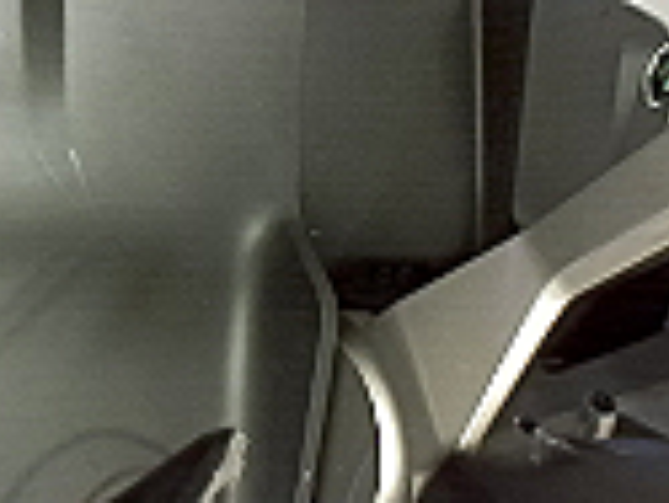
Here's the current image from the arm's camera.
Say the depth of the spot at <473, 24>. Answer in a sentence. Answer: From where the picture was taken, the spot at <473, 24> is about 391 mm away.
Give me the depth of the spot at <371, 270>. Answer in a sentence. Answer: From the viewpoint of this photo, the spot at <371, 270> is 350 mm away.
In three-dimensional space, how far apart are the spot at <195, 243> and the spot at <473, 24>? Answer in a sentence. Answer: The vector from the spot at <195, 243> to the spot at <473, 24> has a length of 292 mm.
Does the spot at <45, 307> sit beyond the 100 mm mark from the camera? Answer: Yep
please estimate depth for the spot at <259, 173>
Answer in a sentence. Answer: The distance from the camera to the spot at <259, 173> comes out to 260 mm.
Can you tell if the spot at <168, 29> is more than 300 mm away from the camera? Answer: Nope
